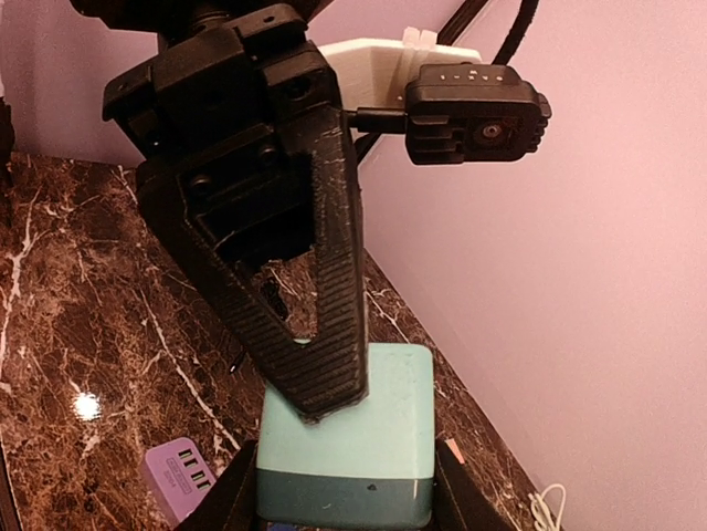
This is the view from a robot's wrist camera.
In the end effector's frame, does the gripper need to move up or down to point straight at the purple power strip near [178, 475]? down
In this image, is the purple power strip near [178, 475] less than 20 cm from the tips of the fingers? no
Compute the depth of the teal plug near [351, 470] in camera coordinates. approx. 7.3 cm
